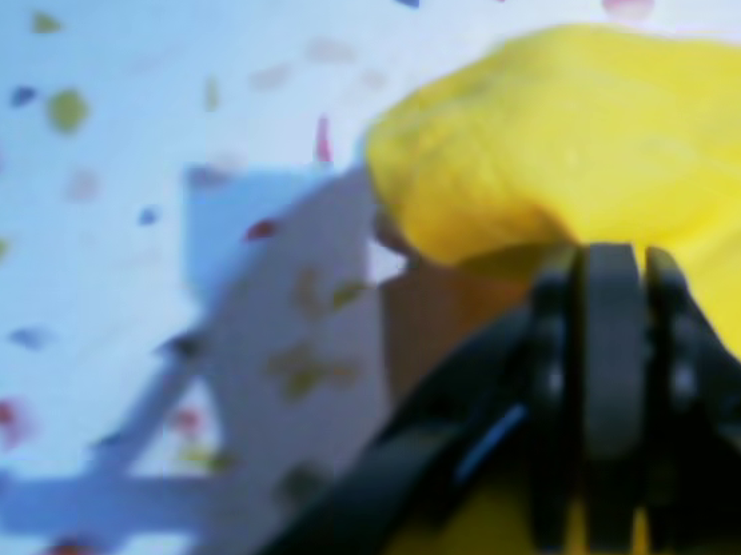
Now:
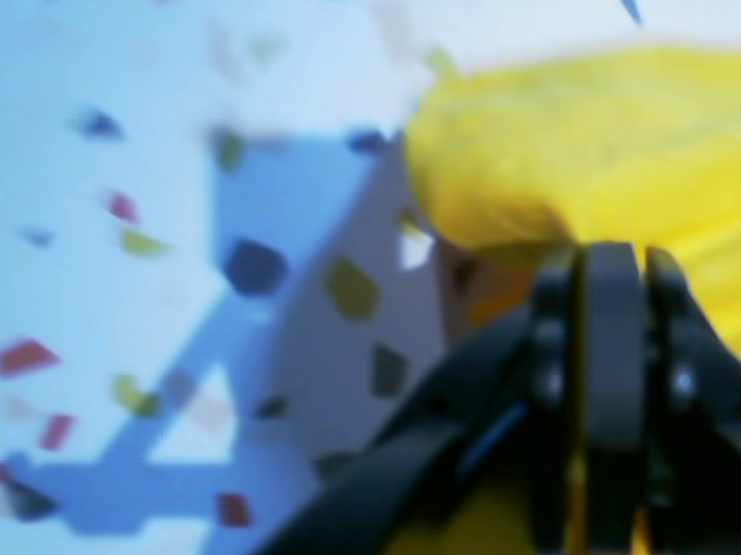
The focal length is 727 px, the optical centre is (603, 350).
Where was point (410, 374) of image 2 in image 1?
out of view
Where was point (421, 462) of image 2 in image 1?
on the gripper
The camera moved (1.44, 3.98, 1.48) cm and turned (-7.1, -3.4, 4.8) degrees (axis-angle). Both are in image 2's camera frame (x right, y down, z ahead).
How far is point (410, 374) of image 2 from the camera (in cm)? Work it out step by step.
Match in image 1: out of view, so can't triangulate
Depth ≈ 17.3 cm
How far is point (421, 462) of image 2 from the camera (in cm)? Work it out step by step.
Match in image 1: it moves with the camera, so can't triangulate
Depth ≈ 7.8 cm
